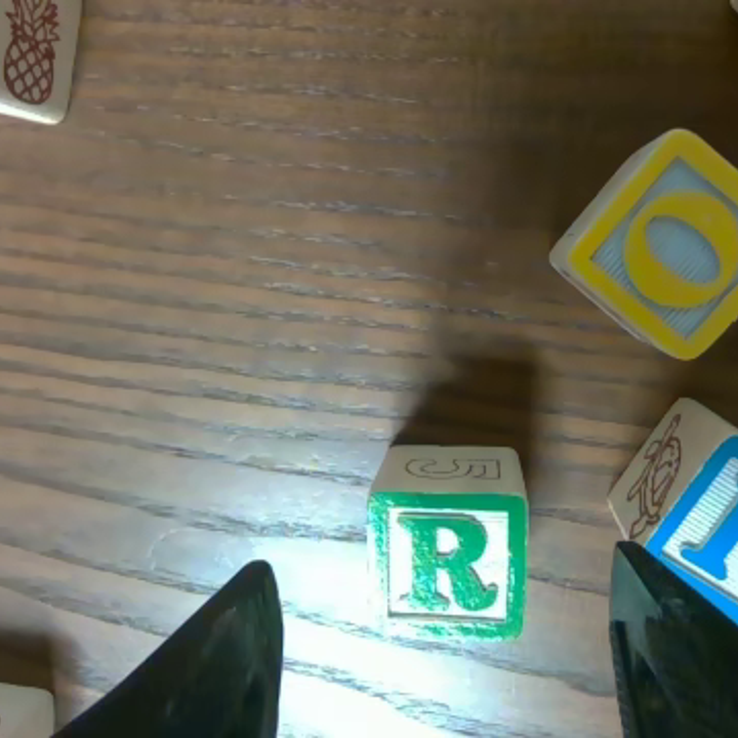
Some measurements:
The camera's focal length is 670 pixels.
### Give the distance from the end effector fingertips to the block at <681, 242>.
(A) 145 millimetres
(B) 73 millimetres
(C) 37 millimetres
(B) 73 millimetres

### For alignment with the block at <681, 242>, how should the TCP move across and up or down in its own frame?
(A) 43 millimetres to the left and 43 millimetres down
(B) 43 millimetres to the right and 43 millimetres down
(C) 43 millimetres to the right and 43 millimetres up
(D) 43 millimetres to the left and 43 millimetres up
(C) 43 millimetres to the right and 43 millimetres up

